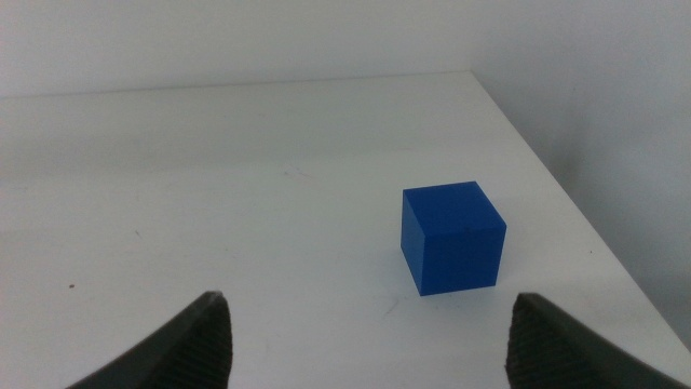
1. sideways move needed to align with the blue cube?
right by 5.6 cm
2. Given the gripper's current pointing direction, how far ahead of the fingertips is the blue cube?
approximately 16.9 cm
